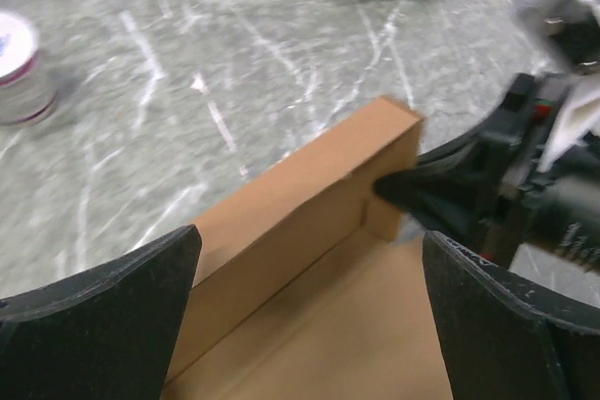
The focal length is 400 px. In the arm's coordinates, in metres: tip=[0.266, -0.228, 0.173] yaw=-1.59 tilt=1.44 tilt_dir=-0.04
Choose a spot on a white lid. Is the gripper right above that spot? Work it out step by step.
White lid: pixel (18, 35)
Where the gripper would land: (276, 331)
Offset right in the image ≈ -0.209 m
Offset up in the image ≈ 0.184 m
Image right, in the arm's axes = (cos(yaw), sin(yaw)) = (cos(-1.59), sin(-1.59)) = (-0.019, -1.000)
Image up, in the arm's axes = (-sin(yaw), cos(yaw)) = (1.000, -0.019)
Move = offset right × image right + offset up × image up = -0.209 × (-0.019, -1.000) + 0.184 × (1.000, -0.019) = (0.188, 0.206) m
New position = tip + move = (0.266, -0.228) + (0.188, 0.206) = (0.454, -0.022) m
Distance to move = √(0.188² + 0.206²) = 0.279 m
Lined up (within 0.02 m)? 0.279 ≥ 0.02, so no
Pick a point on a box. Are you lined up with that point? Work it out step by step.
Box: pixel (307, 336)
Where the gripper would land: (276, 331)
Offset right in the image ≈ 0.022 m
Offset up in the image ≈ -0.003 m
Image right, in the arm's axes = (cos(yaw), sin(yaw)) = (cos(-1.59), sin(-1.59)) = (-0.019, -1.000)
Image up, in the arm's axes = (-sin(yaw), cos(yaw)) = (1.000, -0.019)
Move = offset right × image right + offset up × image up = 0.022 × (-0.019, -1.000) + (-0.003) × (1.000, -0.019) = (-0.003, -0.022) m
New position = tip + move = (0.266, -0.228) + (-0.003, -0.022) = (0.263, -0.250) m
Distance to move = √((-0.003)² + (-0.022)²) = 0.022 m
Lined up (within 0.02 m)? 0.022 ≥ 0.02, so no
